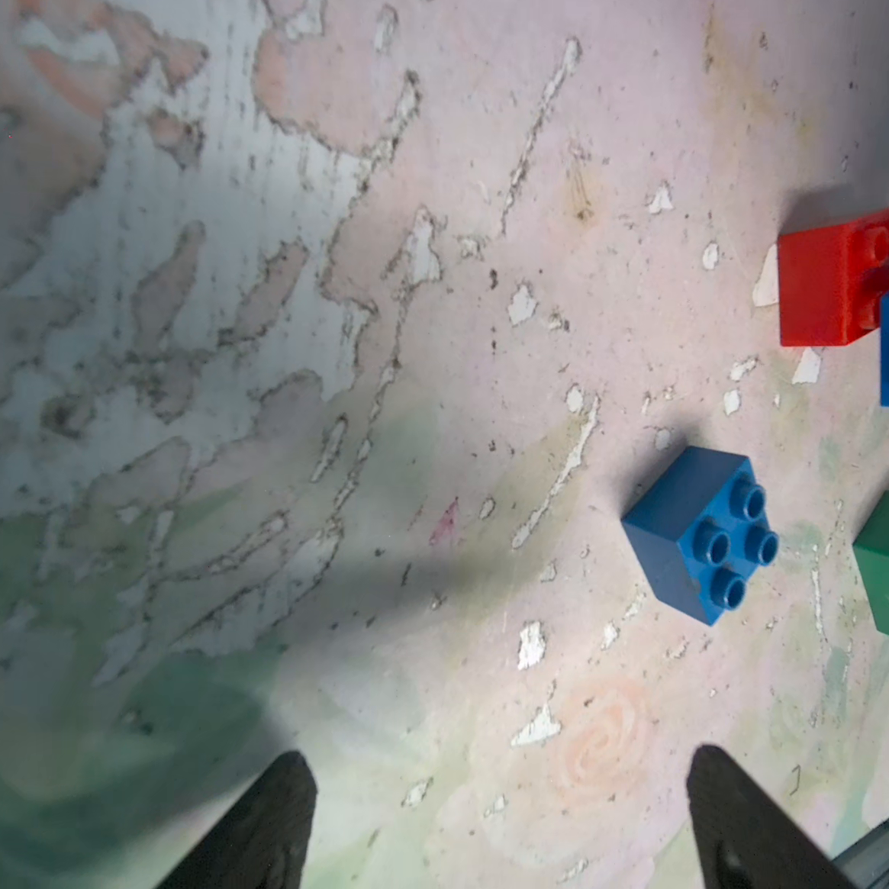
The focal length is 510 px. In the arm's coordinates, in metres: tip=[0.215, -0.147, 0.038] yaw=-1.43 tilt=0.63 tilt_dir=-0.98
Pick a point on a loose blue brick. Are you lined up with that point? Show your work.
Loose blue brick: at (704, 528)
Where the gripper would land if lowered vertically: (438, 680)
Error right in the picture ≈ 0.062 m
Error up in the picture ≈ 0.029 m
Picture right, in the arm's axes = (cos(yaw), sin(yaw)) = (cos(-1.43), sin(-1.43)) = (0.140, -0.990)
Picture up, in the arm's axes = (-sin(yaw), cos(yaw)) = (0.990, 0.140)
Move = error right × picture right + error up × picture up = 0.062 × (0.140, -0.990) + 0.029 × (0.990, 0.140) = (0.037, -0.057) m
New position = tip + move = (0.215, -0.147) + (0.037, -0.057) = (0.252, -0.204) m
Length of the move = √(0.037² + (-0.057)²) = 0.068 m
Lined up (within 0.02 m)? 0.068 ≥ 0.02, so no
